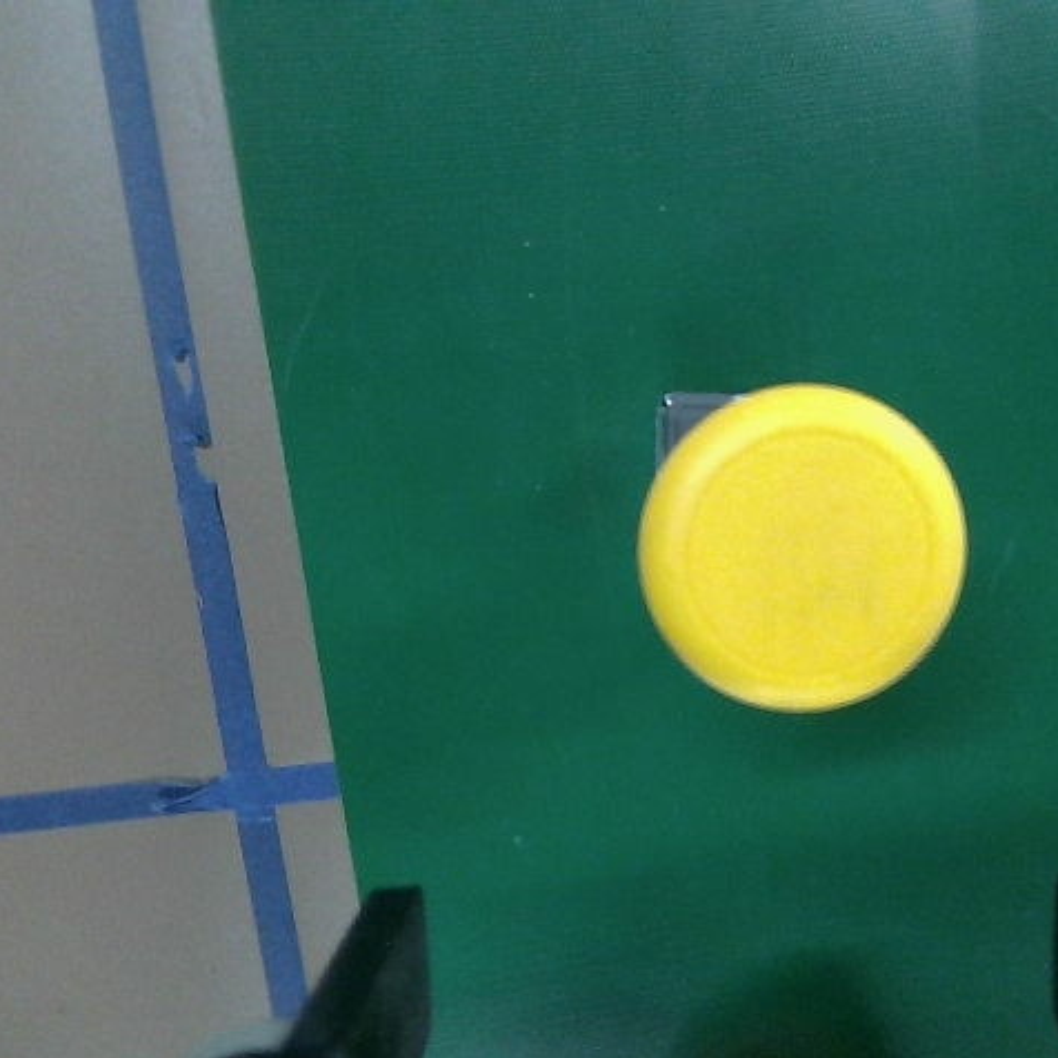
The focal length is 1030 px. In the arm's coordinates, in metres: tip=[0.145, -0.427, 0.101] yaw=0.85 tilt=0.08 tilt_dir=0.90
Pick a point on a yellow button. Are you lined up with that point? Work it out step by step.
Yellow button: pixel (803, 521)
Where the gripper would land: (706, 819)
Error right in the image ≈ 0.008 m
Error up in the image ≈ 0.062 m
Image right, in the arm's axes = (cos(yaw), sin(yaw)) = (cos(0.85), sin(0.85)) = (0.660, 0.751)
Image up, in the arm's axes = (-sin(yaw), cos(yaw)) = (-0.751, 0.660)
Move = error right * image right + error up * image up = 0.008 * (0.660, 0.751) + 0.062 * (-0.751, 0.660) = (-0.041, 0.047) m
Target = tip + move = (0.145, -0.427) + (-0.041, 0.047) = (0.104, -0.380) m
Length of the move = sqrt((-0.041)^2 + 0.047^2) = 0.062 m
Lined up (within 0.02 m)? 0.062 >= 0.02, so no
